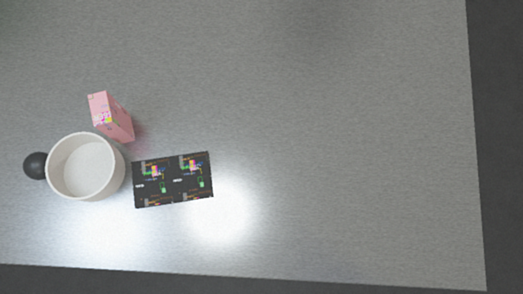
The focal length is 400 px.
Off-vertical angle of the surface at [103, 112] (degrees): 90
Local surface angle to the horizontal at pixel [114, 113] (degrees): 90
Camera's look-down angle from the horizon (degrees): 76
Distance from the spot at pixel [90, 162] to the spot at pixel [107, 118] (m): 0.168
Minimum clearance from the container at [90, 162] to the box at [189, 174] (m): 0.018
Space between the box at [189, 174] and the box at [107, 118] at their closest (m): 0.051
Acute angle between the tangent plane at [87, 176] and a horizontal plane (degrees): 0
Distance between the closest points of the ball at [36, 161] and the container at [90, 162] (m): 0.006
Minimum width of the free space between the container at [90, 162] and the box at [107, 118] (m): 0.010
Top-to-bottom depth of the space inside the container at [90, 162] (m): 0.063
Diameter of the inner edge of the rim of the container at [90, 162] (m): 0.130
